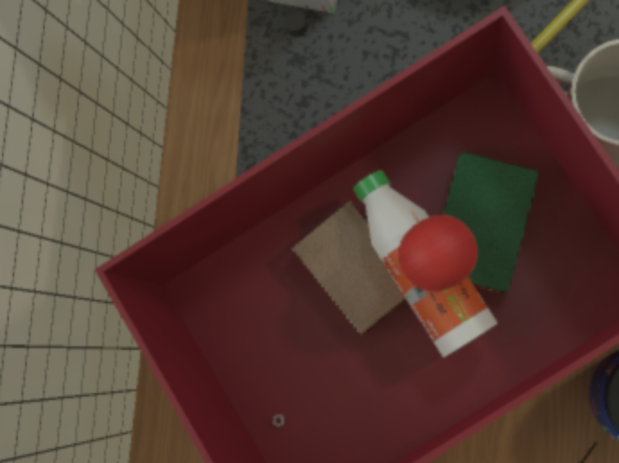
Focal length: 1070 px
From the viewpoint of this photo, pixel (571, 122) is 82.0 cm away.
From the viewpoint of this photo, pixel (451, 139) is 98.2 cm away.
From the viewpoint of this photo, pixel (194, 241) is 92.1 cm away.
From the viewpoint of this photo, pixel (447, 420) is 95.4 cm away.
